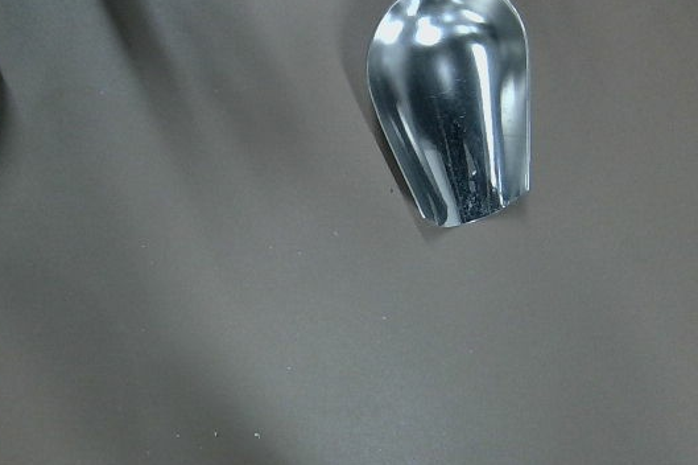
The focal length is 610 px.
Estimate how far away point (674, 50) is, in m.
0.40
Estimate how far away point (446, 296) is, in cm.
39.8
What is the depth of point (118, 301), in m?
0.39
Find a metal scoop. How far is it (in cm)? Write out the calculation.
Pixel: (447, 60)
Endpoints: (369, 80), (528, 76)
Size in pixels = √((528 - 369)² + (80 - 76)²) = 159 px
Real size ≈ 9.4 cm
Distance = focal length × real size / size in pixels = 610 × 9.4 / 159 = 36.1 cm
